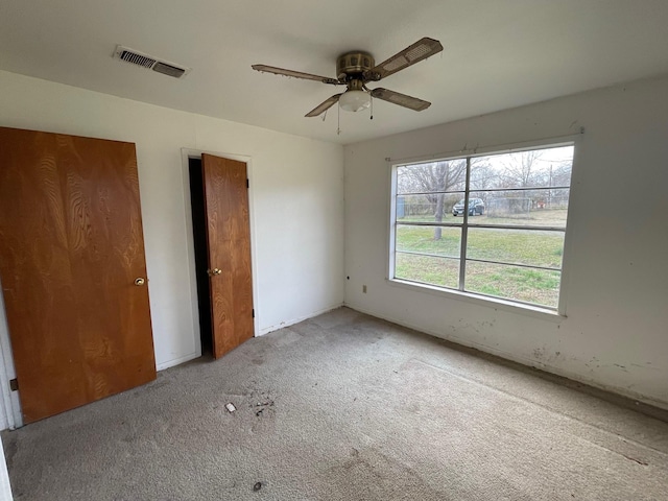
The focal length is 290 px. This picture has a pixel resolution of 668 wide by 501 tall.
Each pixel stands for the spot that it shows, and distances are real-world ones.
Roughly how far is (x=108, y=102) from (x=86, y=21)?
3.41 feet

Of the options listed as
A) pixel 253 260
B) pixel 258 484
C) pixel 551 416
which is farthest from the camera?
pixel 253 260

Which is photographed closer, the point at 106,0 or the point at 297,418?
the point at 106,0

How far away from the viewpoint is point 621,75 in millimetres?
2041

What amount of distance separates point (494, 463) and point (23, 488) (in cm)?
265

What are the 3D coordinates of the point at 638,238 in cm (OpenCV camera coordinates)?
(233, -9, 220)

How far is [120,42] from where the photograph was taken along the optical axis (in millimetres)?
1611

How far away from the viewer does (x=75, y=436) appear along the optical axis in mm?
1945

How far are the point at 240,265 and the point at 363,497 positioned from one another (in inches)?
91.4

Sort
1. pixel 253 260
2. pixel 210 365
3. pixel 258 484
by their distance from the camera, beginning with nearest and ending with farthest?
pixel 258 484, pixel 210 365, pixel 253 260

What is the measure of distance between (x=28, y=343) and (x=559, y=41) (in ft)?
12.8

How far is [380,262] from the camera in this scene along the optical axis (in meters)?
3.92

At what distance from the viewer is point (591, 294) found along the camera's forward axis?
2428 millimetres

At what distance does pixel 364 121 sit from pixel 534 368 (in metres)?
2.94

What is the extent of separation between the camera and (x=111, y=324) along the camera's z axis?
2.33 metres

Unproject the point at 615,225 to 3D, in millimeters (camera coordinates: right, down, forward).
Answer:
(2226, -194, 2281)

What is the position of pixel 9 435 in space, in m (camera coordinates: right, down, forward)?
(-2.19, 1.25, 1.95)

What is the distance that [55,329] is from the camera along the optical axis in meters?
2.11

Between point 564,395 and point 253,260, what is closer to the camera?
point 564,395

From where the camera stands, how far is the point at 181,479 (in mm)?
1627

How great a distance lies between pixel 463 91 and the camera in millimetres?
2299

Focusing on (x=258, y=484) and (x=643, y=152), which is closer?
(x=258, y=484)

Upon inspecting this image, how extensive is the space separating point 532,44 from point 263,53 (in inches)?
62.0
